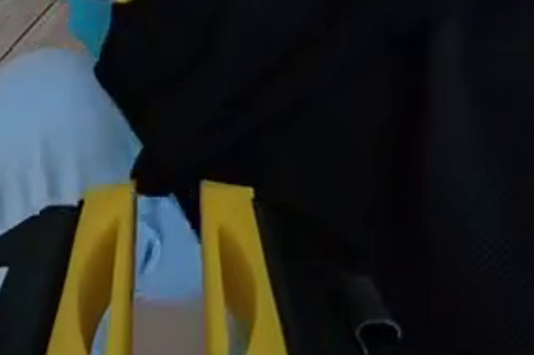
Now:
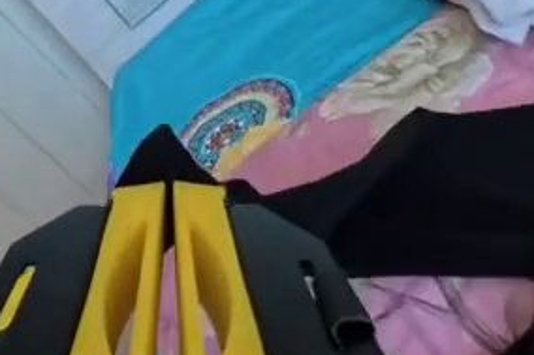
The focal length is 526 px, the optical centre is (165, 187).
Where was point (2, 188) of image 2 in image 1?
out of view
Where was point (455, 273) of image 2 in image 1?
out of view
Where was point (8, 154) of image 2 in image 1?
out of view
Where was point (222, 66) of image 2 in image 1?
out of view
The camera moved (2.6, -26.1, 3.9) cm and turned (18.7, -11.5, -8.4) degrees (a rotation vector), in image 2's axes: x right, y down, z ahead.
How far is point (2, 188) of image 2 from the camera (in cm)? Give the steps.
Match in image 1: out of view, so can't triangulate
Depth by eye ≈ 128.3 cm
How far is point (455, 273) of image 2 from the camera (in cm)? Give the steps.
Match in image 1: out of view, so can't triangulate
Depth by eye ≈ 29.5 cm
